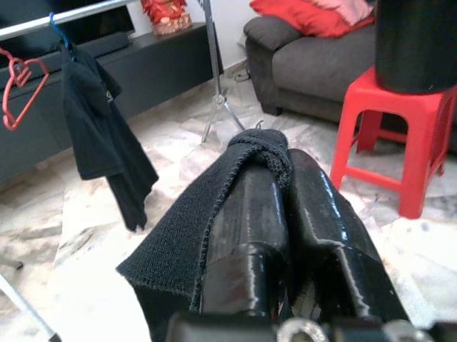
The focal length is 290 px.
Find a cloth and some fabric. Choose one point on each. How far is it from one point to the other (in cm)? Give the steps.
Cloth: at (108, 151), depth: about 83.9 cm
Fabric: at (354, 11), depth: about 138.6 cm
Gap across the image: about 119.2 cm
Depth gap = 138.6 - 83.9 = 54.7 cm
Straight-line distance = sqrt(gap across the image^2 + depth gap^2) = sqrt(119.2^2 + 54.7^2) = 131.2 cm
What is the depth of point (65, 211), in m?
1.38
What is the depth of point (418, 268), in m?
0.88
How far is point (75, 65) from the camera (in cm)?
78.5
